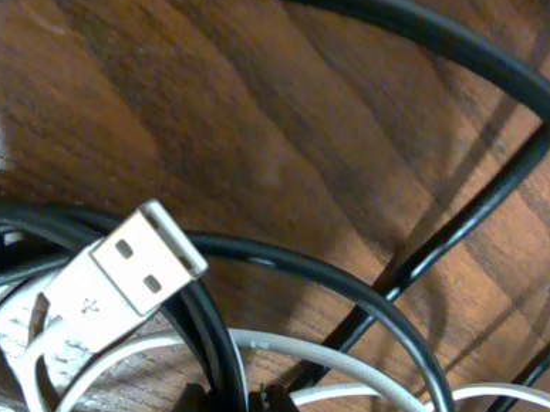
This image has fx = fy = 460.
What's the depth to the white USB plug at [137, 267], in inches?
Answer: 2.6 in
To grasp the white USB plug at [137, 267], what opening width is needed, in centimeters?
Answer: 1.3 cm
